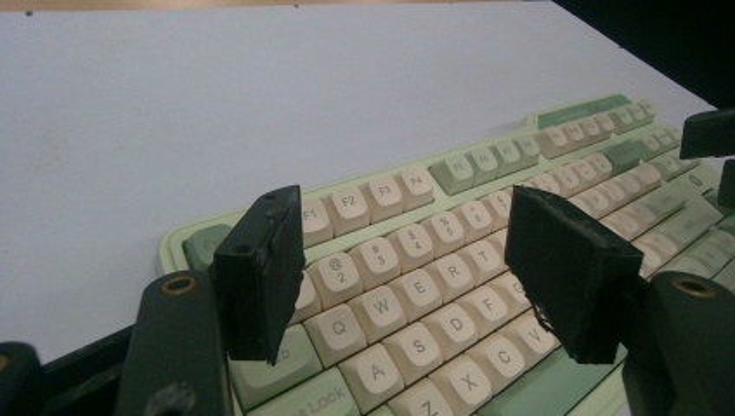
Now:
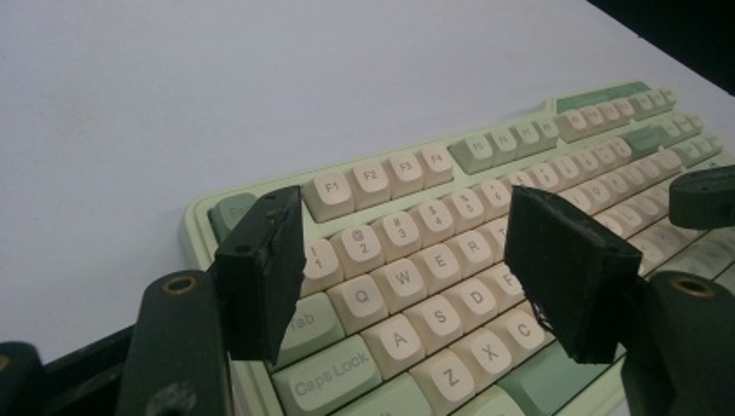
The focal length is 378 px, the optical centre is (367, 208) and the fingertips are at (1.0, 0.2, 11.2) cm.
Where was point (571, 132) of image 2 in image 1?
[552, 149]
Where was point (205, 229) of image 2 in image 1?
[179, 261]
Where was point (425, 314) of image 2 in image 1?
[403, 344]
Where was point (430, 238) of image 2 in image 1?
[409, 264]
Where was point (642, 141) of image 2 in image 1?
[622, 155]
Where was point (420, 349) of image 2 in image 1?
[398, 381]
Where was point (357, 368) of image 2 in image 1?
[334, 404]
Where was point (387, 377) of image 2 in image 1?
[365, 410]
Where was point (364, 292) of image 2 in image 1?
[342, 323]
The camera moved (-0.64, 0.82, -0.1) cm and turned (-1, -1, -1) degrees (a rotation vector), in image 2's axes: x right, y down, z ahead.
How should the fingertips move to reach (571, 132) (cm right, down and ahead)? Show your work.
Match in image 1: (552, 149)
Lens distortion: small
Without the rotation = (552, 149) rotated by (1, 1, 1) degrees = (562, 145)
Shift in y = 145 − 132 = 13 px
Pixels from centre = 145 − 208 = -63 px
Depth = (focal length × move down − pixels from centre × move ahead) ÷ shift = (378 × 0.82 − (-63) × (-0.1)) ÷ 13 = (309.96 − 6.3) ÷ 13 = 303.66 ÷ 13 = 23.4 cm
Right of the camera = (x − centre x) × depth ÷ focal length = (571 − 367) × 23.4 ÷ 378 = 12.6 cm
Down from the camera = (y − centre y) × depth ÷ focal length = (132 − 208) × 23.4 ÷ 378 = -4.7 cm
From the fingertips = (right, down, depth) − fingertips = (12.6, -4.7, 23.4) − (1.0, 0.2, 11.2) = (11.6, -4.9, 12.2) cm
If I closed now, would that point be between the fingertips? no
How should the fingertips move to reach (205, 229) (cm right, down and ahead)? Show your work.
Match in image 1: (179, 261)
Lens distortion: small
Without the rotation = (179, 261) rotated by (1, 1, 1) degrees = (187, 251)
Shift in y = 251 − 229 = 22 px
Pixels from centre = 251 − 208 = 43 px
Depth = (focal length × move down − pixels from centre × move ahead) ÷ shift = (378 × 0.82 − 43 × (-0.1)) ÷ 22 = (309.96 − (-4.3)) ÷ 22 = 314.26 ÷ 22 = 14.3 cm
Right of the camera = (x − centre x) × depth ÷ focal length = (205 − 367) × 14.3 ÷ 378 = -6.1 cm
Down from the camera = (y − centre y) × depth ÷ focal length = (229 − 208) × 14.3 ÷ 378 = 0.8 cm
From the fingertips = (right, down, depth) − fingertips = (-6.1, 0.8, 14.3) − (1.0, 0.2, 11.2) = (-7.1, 0.6, 3.1) cm
If I closed now, would that point be between the fingertips? no
